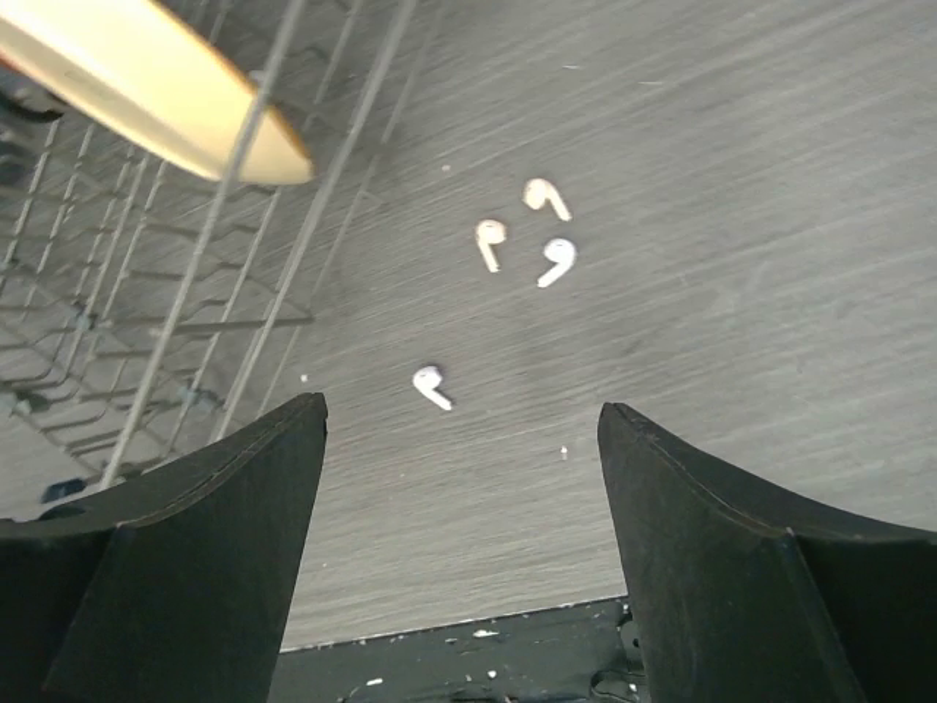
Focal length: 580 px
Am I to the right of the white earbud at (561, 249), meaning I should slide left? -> no
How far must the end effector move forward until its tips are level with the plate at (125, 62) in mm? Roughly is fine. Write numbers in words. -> one hundred forty-three millimetres
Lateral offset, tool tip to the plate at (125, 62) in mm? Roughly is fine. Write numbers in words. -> left by one hundred thirty-one millimetres
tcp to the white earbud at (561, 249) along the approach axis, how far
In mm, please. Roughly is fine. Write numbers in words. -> one hundred ninety-four millimetres
